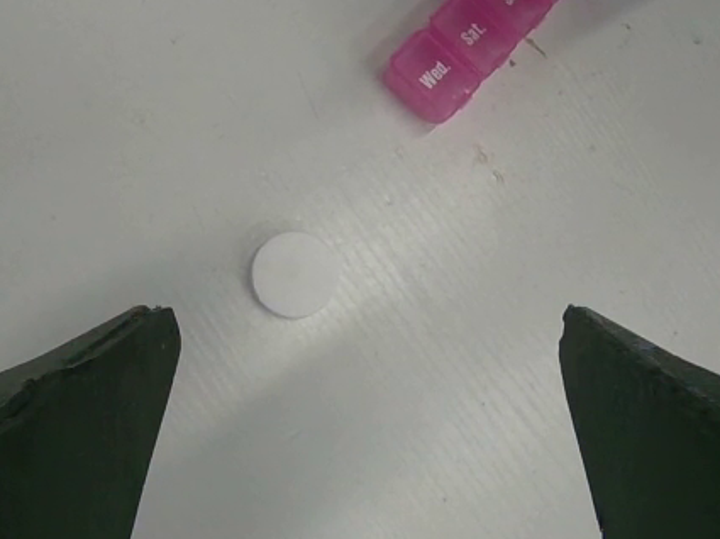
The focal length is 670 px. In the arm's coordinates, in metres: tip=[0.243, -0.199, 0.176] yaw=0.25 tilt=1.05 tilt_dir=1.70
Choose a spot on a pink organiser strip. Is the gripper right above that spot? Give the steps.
Pink organiser strip: pixel (470, 38)
Spot straight below the gripper: (294, 335)
Offset right in the picture ≈ 0.077 m
Offset up in the picture ≈ 0.138 m
Picture right, in the arm's axes = (cos(yaw), sin(yaw)) = (cos(0.25), sin(0.25)) = (0.969, 0.247)
Picture up, in the arm's axes = (-sin(yaw), cos(yaw)) = (-0.247, 0.969)
Move = offset right × picture right + offset up × picture up = 0.077 × (0.969, 0.247) + 0.138 × (-0.247, 0.969) = (0.041, 0.153) m
Goal = tip + move = (0.243, -0.199) + (0.041, 0.153) = (0.284, -0.046) m
Distance to move = √(0.041² + 0.153²) = 0.158 m
Lined up (within 0.02 m)? 0.158 ≥ 0.02, so no
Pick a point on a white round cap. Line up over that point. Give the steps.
White round cap: pixel (297, 268)
Spot straight below the gripper: (294, 335)
Offset right in the picture ≈ 0.001 m
Offset up in the picture ≈ 0.031 m
Picture right, in the arm's axes = (cos(yaw), sin(yaw)) = (cos(0.25), sin(0.25)) = (0.969, 0.247)
Picture up, in the arm's axes = (-sin(yaw), cos(yaw)) = (-0.247, 0.969)
Move = offset right × picture right + offset up × picture up = 0.001 × (0.969, 0.247) + 0.031 × (-0.247, 0.969) = (-0.007, 0.030) m
Goal = tip + move = (0.243, -0.199) + (-0.007, 0.030) = (0.236, -0.169) m
Distance to move = √((-0.007)² + 0.030²) = 0.031 m
Lined up before moving (within 0.02 m)? 0.031 ≥ 0.02, so no
